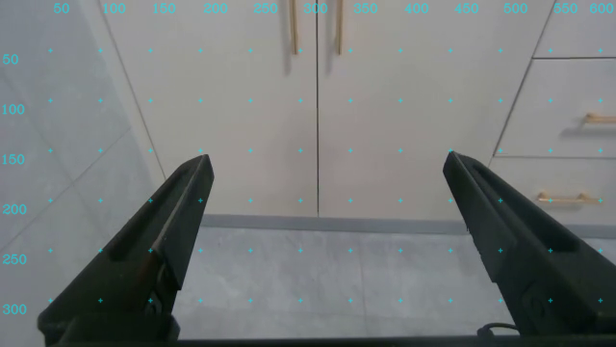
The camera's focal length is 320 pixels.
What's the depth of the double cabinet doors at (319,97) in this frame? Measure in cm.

67.2

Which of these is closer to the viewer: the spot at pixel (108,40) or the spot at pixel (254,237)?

spot at pixel (108,40)

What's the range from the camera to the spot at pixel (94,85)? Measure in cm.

62.6

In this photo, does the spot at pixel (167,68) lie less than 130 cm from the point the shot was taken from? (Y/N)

Y.

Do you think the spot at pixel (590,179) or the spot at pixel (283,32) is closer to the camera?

spot at pixel (283,32)

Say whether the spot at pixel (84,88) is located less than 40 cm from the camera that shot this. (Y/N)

N.

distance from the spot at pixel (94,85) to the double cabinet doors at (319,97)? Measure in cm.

45.5

